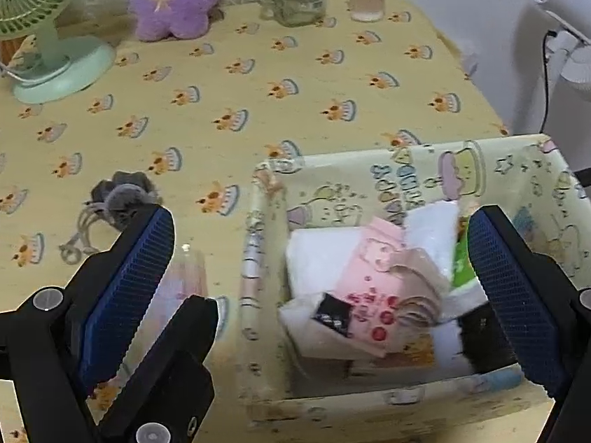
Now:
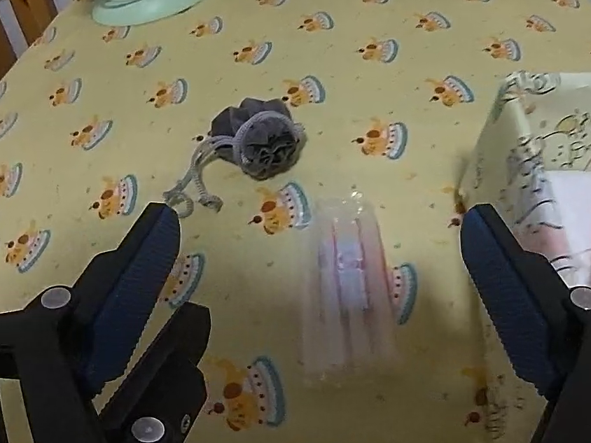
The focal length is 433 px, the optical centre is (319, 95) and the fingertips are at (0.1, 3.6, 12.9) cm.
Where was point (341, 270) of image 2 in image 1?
[167, 301]
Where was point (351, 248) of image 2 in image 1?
[177, 287]
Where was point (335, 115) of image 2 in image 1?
[186, 180]
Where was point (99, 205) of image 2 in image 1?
[18, 256]
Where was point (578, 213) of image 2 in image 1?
[325, 262]
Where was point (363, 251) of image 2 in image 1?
[184, 289]
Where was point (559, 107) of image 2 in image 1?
[310, 181]
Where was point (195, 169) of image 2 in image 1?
[82, 228]
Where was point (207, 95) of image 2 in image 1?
[95, 166]
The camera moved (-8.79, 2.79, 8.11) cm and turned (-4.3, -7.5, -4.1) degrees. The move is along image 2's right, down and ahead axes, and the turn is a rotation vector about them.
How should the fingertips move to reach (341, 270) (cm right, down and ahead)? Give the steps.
In image 1: (167, 301)
Lens distortion: too large to triangulate
Depth by eye ~ 19.8 cm
Right of the camera ~ 1.1 cm
Down from the camera ~ 8.5 cm
From the fingertips = (right, down, depth) - fingertips = (1.1, 8.5, 19.8) - (0.1, 3.6, 12.9) = (1.0, 4.9, 6.9) cm
Would closing now pinch that exact spot? no
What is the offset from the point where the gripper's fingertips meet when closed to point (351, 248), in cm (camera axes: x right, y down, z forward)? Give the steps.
In image 1: (177, 287)
Lens distortion: too large to triangulate
Depth by eye ~ 20.8 cm
Right of the camera ~ 1.6 cm
Down from the camera ~ 7.7 cm
From the fingertips = (right, down, depth) - fingertips = (1.6, 7.7, 20.8) - (0.1, 3.6, 12.9) = (1.5, 4.1, 7.9) cm
Would closing now pinch that exact spot? no
